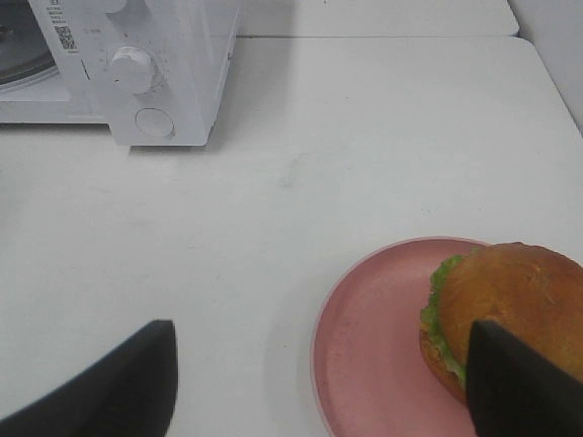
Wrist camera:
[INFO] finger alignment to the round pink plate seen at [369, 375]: 3.7cm to the right / 15.9cm down
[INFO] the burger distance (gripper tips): 20.0cm
